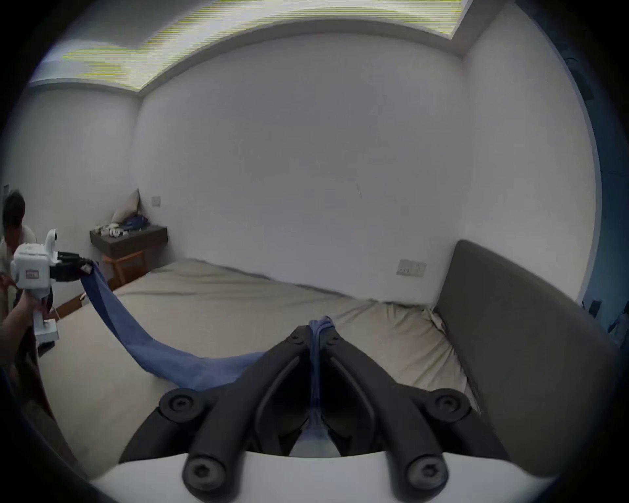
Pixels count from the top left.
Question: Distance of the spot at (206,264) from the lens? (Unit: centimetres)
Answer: 131.7 centimetres from the camera.

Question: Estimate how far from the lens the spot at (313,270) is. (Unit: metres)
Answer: 1.174 metres from the camera.

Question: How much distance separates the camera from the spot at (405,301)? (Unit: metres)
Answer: It's about 1.099 metres away.

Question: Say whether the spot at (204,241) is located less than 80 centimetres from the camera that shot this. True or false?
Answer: false

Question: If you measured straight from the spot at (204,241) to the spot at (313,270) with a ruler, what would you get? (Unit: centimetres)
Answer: Around 89.3 centimetres.

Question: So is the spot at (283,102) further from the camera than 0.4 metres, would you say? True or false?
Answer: true

